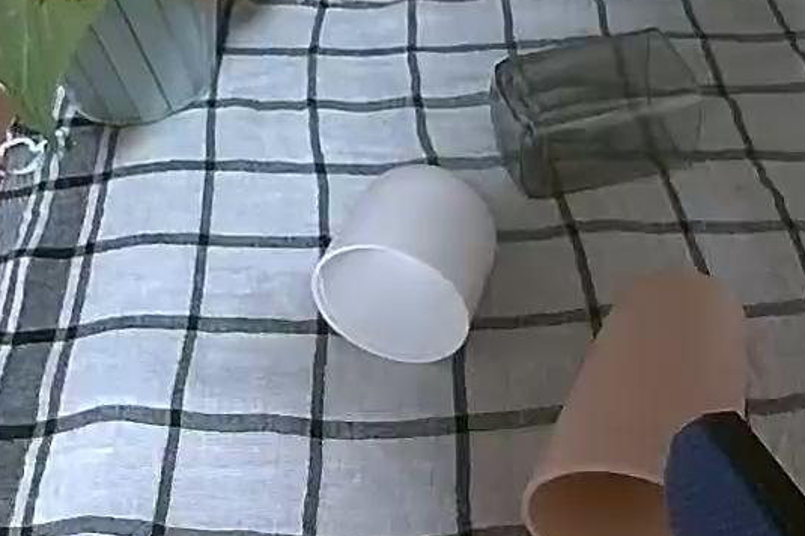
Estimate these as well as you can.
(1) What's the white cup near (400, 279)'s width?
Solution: 6.5 cm
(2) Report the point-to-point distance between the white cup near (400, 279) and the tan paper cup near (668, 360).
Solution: 11.2 cm
